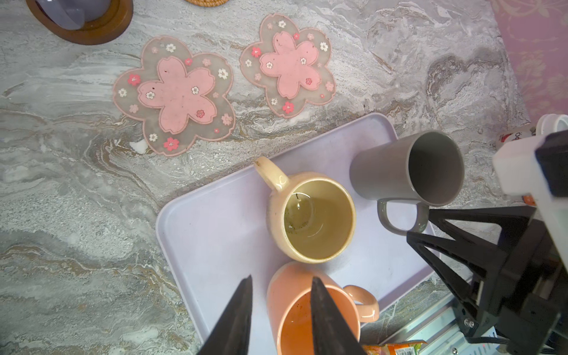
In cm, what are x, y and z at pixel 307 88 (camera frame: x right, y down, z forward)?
(4.0, -12.6, 31.7)

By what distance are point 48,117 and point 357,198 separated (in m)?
0.42

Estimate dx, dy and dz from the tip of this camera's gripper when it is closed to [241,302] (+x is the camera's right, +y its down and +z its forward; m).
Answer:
(-0.015, -0.005, -0.018)

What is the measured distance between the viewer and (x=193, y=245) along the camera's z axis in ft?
0.86

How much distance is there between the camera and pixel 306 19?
328 millimetres

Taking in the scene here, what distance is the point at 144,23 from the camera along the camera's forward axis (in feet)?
0.89

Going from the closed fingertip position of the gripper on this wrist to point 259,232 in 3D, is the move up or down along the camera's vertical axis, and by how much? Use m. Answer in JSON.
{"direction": "down", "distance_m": 0.028}

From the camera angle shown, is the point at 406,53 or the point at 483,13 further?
the point at 483,13

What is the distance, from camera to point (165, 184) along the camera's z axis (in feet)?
0.87

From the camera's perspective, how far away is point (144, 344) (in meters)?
0.25

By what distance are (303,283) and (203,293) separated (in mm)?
140

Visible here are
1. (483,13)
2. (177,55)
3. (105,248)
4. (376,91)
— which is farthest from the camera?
(483,13)

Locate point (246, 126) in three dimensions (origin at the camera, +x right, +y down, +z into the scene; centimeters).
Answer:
(-5.1, -6.5, 29.4)

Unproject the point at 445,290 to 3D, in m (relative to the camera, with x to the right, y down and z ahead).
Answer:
(0.289, 0.193, 0.351)

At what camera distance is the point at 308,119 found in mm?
317

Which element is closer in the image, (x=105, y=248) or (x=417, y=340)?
(x=105, y=248)

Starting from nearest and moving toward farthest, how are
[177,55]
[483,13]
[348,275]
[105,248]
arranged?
[105,248] < [177,55] < [348,275] < [483,13]

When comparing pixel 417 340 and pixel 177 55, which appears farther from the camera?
pixel 417 340

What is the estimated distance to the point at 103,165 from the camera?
250mm

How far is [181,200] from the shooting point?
26.0cm

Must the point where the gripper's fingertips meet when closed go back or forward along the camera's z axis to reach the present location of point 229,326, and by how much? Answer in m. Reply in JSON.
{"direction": "back", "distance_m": 0.029}

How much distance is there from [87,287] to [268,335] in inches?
9.14

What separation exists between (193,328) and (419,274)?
1.169 ft

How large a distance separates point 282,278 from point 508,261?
198 mm

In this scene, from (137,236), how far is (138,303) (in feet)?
0.25

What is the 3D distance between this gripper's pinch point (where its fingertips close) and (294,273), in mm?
157

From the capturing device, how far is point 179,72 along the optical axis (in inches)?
10.86
